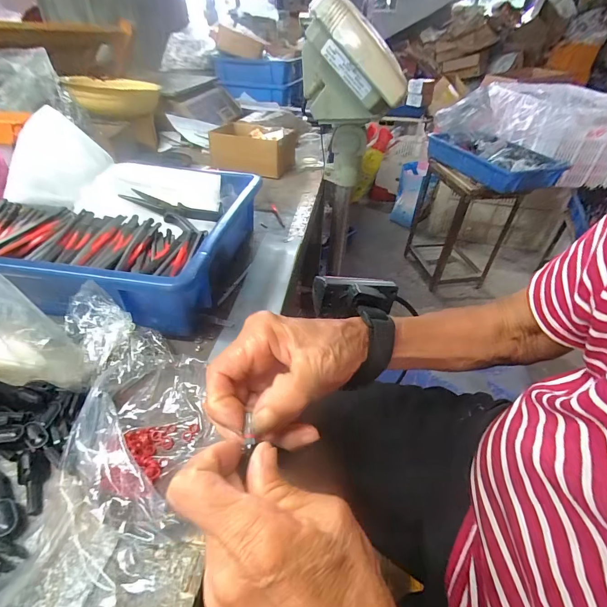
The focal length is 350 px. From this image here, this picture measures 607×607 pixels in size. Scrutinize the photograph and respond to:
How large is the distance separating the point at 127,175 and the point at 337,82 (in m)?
0.308

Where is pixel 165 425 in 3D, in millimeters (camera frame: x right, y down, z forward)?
(-104, 92, 258)

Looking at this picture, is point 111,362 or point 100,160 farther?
point 100,160

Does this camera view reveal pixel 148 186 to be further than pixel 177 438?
Yes

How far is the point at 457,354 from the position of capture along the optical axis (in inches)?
11.90

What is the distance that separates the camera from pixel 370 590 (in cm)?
13.8

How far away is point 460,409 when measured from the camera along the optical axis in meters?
0.392

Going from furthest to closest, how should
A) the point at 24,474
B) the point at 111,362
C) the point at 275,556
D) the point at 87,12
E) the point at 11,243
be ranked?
the point at 87,12 > the point at 11,243 > the point at 111,362 > the point at 24,474 > the point at 275,556

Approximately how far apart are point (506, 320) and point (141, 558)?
33.0cm

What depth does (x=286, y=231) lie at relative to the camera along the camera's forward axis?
20.73 inches

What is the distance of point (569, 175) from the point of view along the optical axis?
140.3 cm

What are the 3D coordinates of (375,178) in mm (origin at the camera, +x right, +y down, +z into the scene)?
(426, -744, 2065)

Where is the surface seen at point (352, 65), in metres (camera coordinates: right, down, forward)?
(0.061, -0.299, 0.438)

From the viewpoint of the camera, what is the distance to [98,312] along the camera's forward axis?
0.958 ft

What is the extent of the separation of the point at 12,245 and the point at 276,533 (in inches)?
15.23

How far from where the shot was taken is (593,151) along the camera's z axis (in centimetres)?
134.9

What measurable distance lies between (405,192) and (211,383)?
1.955 m

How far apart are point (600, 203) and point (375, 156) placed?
3.704ft

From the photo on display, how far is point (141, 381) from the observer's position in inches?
10.66

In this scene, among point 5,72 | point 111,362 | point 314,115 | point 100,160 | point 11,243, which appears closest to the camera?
point 111,362

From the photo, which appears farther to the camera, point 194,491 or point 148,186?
point 148,186

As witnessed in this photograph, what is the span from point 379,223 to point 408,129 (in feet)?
2.739

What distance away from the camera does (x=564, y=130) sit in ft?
4.109
